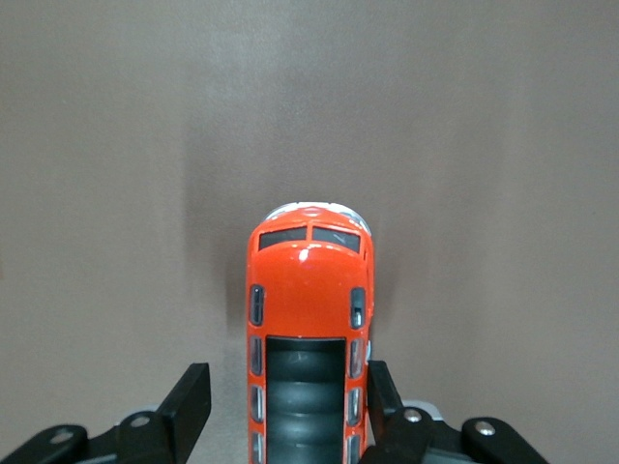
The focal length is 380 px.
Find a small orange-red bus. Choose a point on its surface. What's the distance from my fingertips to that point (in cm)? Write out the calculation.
Where the fingertips would meet: at (288, 377), depth ≈ 16.4 cm
Small orange-red bus: at (310, 253), depth ≈ 12.0 cm
Ahead = object depth - fingertip depth = 12.0 - 16.4 = -4.4 cm
Right of the fingertips ≈ 1.0 cm
Down from the fingertips ≈ -5.7 cm
Distance = √(ahead² + right² + down²) = √((-4.4)² + 1.0² + (-5.7)²) = 7.3 cm
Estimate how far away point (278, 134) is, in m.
0.171
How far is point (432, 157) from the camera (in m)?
0.173
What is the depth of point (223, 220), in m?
0.175
